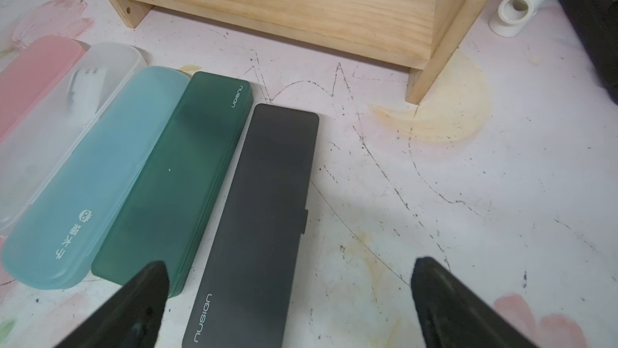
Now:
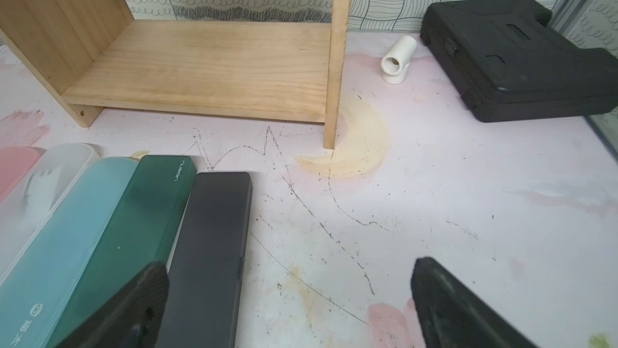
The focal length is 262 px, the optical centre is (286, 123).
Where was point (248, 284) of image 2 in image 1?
[307, 238]
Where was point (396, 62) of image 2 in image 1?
[523, 7]
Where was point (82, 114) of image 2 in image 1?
[128, 11]
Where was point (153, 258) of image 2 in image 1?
[205, 191]
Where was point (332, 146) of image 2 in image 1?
[417, 101]
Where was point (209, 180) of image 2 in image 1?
[272, 114]
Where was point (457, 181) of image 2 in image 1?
[575, 175]
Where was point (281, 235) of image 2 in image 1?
[347, 192]
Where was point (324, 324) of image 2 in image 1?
[391, 302]
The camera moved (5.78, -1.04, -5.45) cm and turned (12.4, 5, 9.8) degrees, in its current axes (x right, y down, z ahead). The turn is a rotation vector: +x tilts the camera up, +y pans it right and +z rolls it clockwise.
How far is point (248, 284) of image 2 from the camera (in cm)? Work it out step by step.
In image 1: (307, 238)
Lens distortion: small, but non-square pixels can throw off triangulation
Depth by eye: about 26.6 cm
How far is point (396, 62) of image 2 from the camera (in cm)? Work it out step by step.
In image 1: (523, 7)
Lens distortion: small, but non-square pixels can throw off triangulation
Depth by eye: about 41.9 cm
